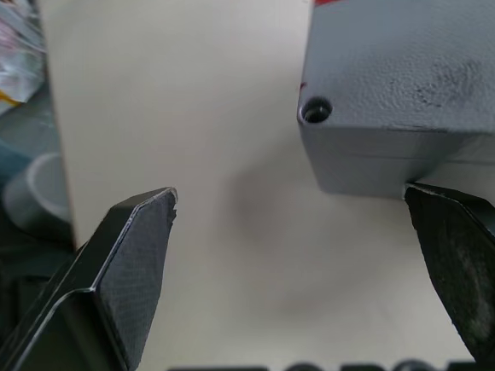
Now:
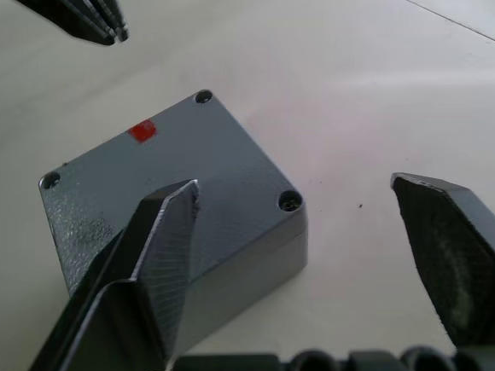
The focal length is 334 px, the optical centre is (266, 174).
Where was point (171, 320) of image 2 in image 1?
on the gripper
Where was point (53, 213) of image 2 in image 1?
moved
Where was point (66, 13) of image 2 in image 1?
out of view
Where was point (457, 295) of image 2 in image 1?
on the gripper
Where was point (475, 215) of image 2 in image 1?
on the gripper
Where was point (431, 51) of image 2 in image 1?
out of view
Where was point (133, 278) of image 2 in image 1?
on the gripper
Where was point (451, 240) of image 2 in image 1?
on the gripper
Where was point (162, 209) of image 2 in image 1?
on the gripper
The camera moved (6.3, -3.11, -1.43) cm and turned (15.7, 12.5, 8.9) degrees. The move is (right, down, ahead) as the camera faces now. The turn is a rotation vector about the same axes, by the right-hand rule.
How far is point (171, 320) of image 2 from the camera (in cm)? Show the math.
Match in image 1: it moves with the camera, so can't triangulate
Depth ≈ 7.1 cm
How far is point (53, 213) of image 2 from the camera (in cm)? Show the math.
Match in image 1: it moved, so can't triangulate
Depth ≈ 11.8 cm
